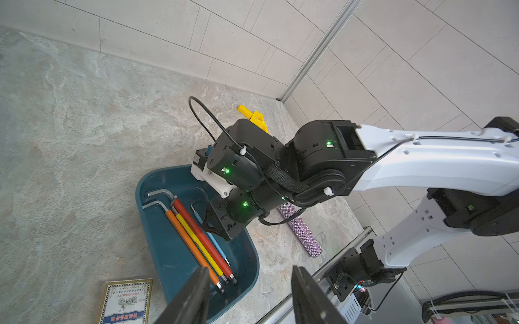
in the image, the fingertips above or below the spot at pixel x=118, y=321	above
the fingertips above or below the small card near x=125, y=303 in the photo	above
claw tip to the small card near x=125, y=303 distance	25.3 cm
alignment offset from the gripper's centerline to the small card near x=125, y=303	left 17.1 cm; down 17.1 cm
